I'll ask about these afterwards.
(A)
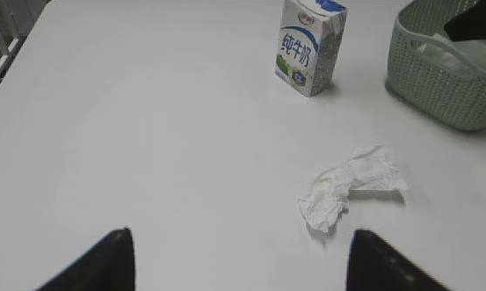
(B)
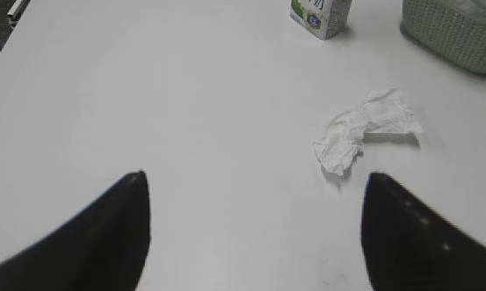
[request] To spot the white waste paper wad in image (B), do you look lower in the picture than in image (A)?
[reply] No.
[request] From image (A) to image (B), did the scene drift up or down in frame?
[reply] Up.
